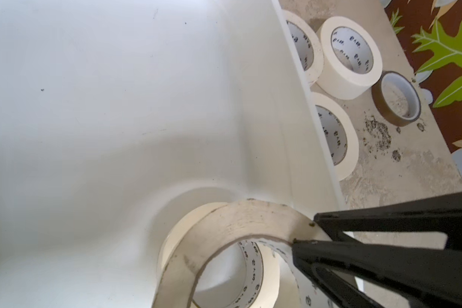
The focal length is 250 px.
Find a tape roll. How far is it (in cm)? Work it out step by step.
Pixel: (349, 76)
Edges: (349, 99), (350, 19)
Apparent size = sqrt((350 - 349)**2 + (99 - 19)**2) = 80 px
Physical size ~ 12.3 cm
Distance = focal length * physical size / apparent size = 250 * 12.3 / 80 = 38.4 cm
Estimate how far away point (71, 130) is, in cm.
26.0
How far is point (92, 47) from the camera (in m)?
0.292
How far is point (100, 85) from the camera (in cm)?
28.3
